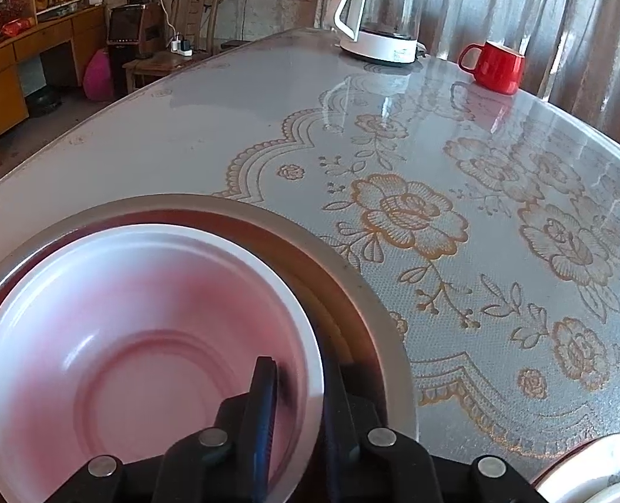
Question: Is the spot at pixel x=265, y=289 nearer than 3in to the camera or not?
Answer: no

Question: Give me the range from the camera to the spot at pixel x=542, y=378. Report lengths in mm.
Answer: 167mm, roughly.

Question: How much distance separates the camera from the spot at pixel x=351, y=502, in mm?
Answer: Roughly 61mm.

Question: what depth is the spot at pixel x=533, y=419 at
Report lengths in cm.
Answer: 14.9cm from the camera.

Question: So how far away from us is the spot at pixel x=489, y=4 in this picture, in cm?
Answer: It's 122.6cm away.

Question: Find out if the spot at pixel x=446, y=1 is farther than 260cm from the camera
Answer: no

